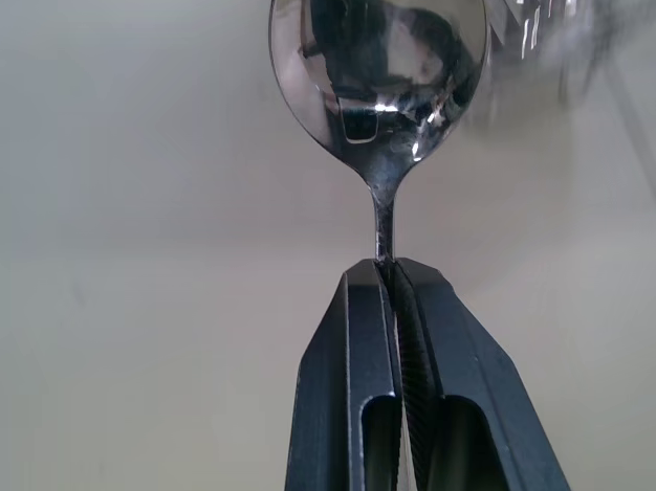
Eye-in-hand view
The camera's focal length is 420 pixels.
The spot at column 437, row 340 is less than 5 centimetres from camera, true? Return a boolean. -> false
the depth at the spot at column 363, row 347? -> ~6.6 centimetres
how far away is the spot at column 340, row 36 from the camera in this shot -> ~9.9 centimetres
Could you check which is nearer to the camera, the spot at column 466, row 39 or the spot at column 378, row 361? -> the spot at column 378, row 361
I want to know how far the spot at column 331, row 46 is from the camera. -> ~10.0 centimetres
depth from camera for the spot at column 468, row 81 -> ~10.5 centimetres
